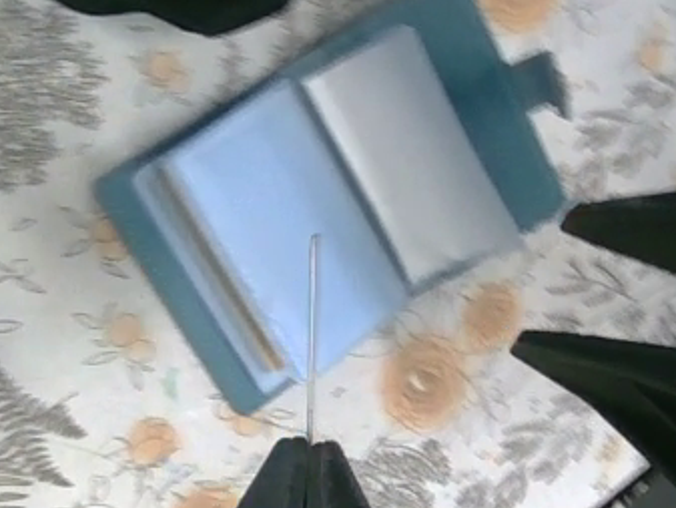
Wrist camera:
<question>How distant is the point at column 67, row 81 from the point at column 43, row 3 (cm)? Digits only.</question>
<answer>2.6</answer>
<question>how about the point at column 85, row 243, is it farther than 57 centimetres from the camera</question>
<answer>No</answer>
<question>If you measured straight from the point at column 658, row 348 to the point at column 169, row 151 with a ruler, what would you get (cm)? Digits only.</question>
<answer>16.8</answer>
